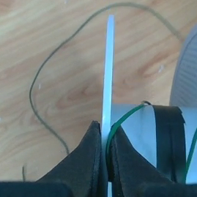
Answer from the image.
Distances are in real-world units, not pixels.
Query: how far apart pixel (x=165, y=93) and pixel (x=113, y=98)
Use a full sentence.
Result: Going straight from pixel (x=165, y=93) to pixel (x=113, y=98) covers 7.2 centimetres.
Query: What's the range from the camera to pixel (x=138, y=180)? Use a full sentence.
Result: From the viewpoint of this photo, pixel (x=138, y=180) is 8.0 centimetres away.
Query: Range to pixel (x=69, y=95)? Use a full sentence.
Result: The camera is separated from pixel (x=69, y=95) by 41.5 centimetres.
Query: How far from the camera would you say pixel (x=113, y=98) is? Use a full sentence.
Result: Pixel (x=113, y=98) is at a depth of 41.9 centimetres.
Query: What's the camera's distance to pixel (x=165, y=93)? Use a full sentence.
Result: The camera is separated from pixel (x=165, y=93) by 42.7 centimetres.
